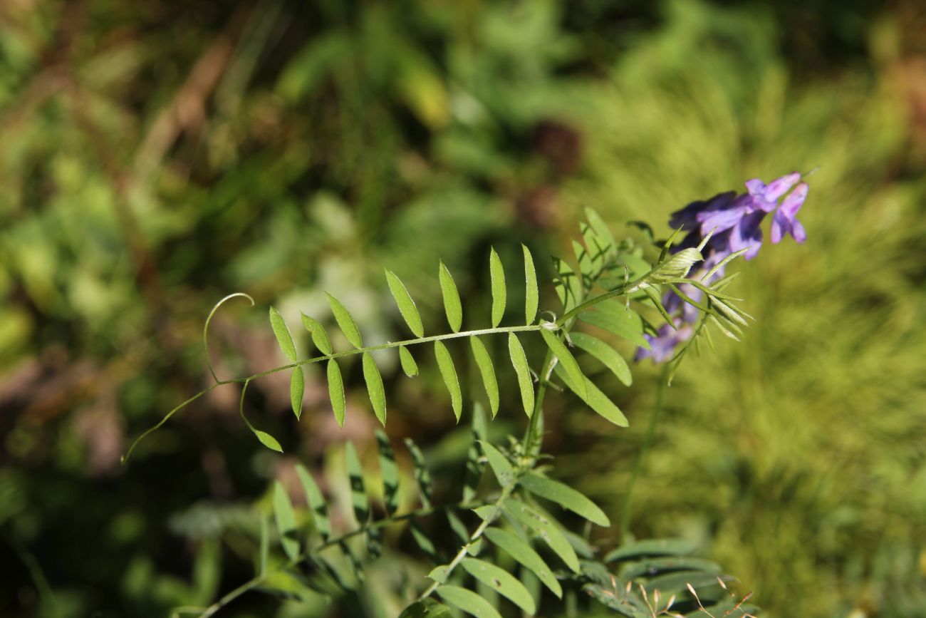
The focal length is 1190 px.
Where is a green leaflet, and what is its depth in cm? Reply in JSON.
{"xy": [565, 497], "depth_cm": 25.5}
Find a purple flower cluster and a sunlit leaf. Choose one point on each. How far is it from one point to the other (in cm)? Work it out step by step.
Purple flower cluster: at (723, 241), depth ≈ 26.2 cm
Sunlit leaf: at (521, 373), depth ≈ 24.3 cm
Difference in the image plane ≈ 5.3 cm
Depth difference = 26.2 − 24.3 = 1.9 cm
Distance = √(difference in the image plane² + depth difference²) = √(5.3² + 1.9²) = 5.6 cm
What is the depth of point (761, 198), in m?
0.254
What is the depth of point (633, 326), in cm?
25.7
